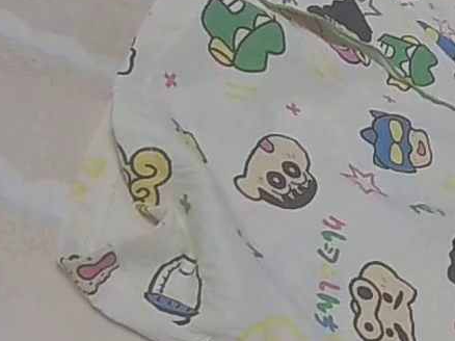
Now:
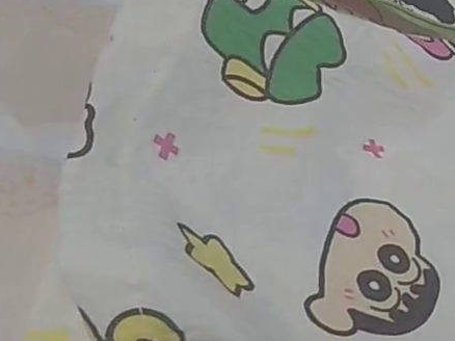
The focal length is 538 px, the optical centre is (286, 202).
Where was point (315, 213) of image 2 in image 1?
[249, 134]
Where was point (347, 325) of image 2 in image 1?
[256, 195]
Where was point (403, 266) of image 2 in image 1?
[296, 175]
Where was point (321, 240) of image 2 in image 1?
[249, 149]
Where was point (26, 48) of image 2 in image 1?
[91, 9]
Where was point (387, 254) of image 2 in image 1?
[288, 166]
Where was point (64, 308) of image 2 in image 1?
[106, 147]
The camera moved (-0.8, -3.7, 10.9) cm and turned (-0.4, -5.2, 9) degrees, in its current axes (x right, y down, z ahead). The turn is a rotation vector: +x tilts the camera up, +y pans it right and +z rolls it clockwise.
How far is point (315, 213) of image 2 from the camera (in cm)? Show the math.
Match in image 1: (249, 134)
Lens distortion: small
Without the rotation = (249, 134) rotated by (0.4, 5.2, -9) degrees = (287, 133)
Disparity in y = 133 - 213 = -80 px
Pixels from centre = 133 - 202 = -69 px
Depth = (focal length * move down - pixels from centre * move ahead) / disparity = (538 * (-3.7) - (-69) * 10.9) / (-80) = (-1990.6 - (-752.1)) / (-80) = -1238.5 / (-80) = 15.5 cm
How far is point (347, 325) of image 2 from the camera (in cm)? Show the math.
Match in image 1: (256, 195)
Lens distortion: small
Without the rotation = (256, 195) rotated by (0.4, 5.2, -9) degrees = (304, 192)
Disparity in y = 192 - 325 = -133 px
Pixels from centre = 192 - 202 = -10 px
Depth = (focal length * move down - pixels from centre * move ahead) / disparity = (538 * (-3.7) - (-10) * 10.9) / (-133) = (-1990.6 - (-109)) / (-133) = -1881.6 / (-133) = 14.1 cm
